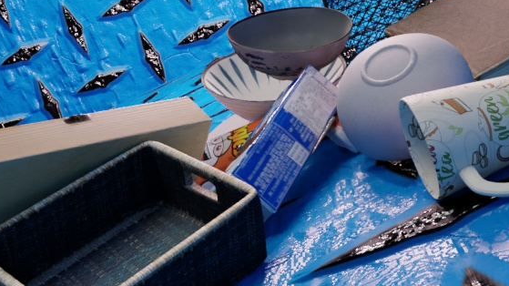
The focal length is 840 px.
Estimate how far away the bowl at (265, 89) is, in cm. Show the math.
Edge pixels: (201, 77), (337, 81)
Physical size ~ 16.8 cm
Apparent size = sqrt((337 - 201)**2 + (81 - 77)**2) = 136 px
Depth = focal length * physical size / apparent size = 840 * 16.8 / 136 = 103.8 cm
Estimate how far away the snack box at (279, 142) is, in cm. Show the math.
Edge pixels: (323, 75), (251, 186)
Physical size ~ 13.1 cm
Apparent size = sqrt((323 - 251)**2 + (186 - 75)**2) = 132 px
Depth = focal length * physical size / apparent size = 840 * 13.1 / 132 = 83.4 cm
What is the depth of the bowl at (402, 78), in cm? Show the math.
Edge pixels: (439, 37), (349, 149)
Physical size ~ 13.5 cm
Apparent size = sqrt((439 - 349)**2 + (149 - 37)**2) = 144 px
Depth = focal length * physical size / apparent size = 840 * 13.5 / 144 = 78.8 cm
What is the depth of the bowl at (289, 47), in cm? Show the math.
Edge pixels: (236, 54), (351, 19)
Physical size ~ 14.1 cm
Apparent size = sqrt((351 - 236)**2 + (54 - 19)**2) = 120 px
Depth = focal length * physical size / apparent size = 840 * 14.1 / 120 = 98.7 cm
